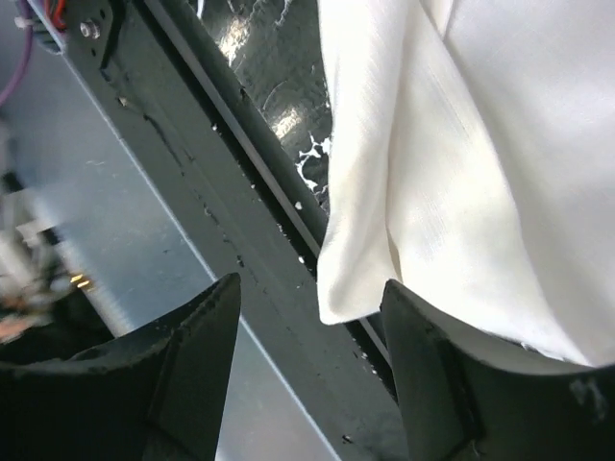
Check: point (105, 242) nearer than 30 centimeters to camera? No
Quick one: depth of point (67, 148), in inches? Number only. 17.3
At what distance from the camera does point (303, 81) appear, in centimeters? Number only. 20.6
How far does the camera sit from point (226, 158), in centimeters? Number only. 27.3
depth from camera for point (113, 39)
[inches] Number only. 11.3
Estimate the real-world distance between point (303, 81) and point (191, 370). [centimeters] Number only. 16.6
